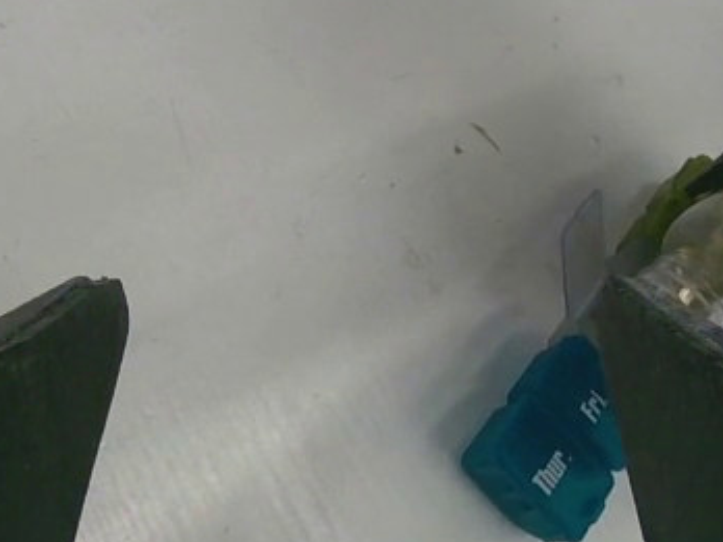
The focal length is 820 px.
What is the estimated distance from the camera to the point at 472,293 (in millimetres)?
288

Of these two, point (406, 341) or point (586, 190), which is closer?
point (406, 341)

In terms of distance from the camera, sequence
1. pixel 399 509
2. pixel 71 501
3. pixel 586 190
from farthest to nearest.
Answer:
pixel 586 190 > pixel 399 509 > pixel 71 501

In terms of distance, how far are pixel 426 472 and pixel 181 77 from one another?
15.2 centimetres

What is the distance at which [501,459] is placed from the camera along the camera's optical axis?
0.244 m

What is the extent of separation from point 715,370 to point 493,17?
275mm

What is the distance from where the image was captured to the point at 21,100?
24.8 centimetres

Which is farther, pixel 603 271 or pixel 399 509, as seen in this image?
pixel 603 271

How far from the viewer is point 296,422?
24.6 cm

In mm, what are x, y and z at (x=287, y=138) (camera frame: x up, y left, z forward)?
(47, 26, 282)

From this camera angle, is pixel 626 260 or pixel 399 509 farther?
pixel 626 260

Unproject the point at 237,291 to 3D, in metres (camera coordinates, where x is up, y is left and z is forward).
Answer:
(-0.006, 0.038, 0.254)

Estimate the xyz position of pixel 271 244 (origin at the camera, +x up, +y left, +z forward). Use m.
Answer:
(0.009, 0.029, 0.264)

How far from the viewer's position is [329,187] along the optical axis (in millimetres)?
281

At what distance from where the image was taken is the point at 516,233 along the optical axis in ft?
1.005

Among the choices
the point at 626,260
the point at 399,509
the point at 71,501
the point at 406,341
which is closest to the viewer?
the point at 71,501

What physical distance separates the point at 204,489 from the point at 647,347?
0.144 m

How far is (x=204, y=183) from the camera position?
26.3cm

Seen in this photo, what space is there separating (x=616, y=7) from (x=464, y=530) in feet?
0.851

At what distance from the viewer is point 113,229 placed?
9.64 inches

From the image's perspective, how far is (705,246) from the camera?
282mm

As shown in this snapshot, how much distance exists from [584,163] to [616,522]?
0.140 metres

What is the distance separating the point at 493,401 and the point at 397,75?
0.420 feet
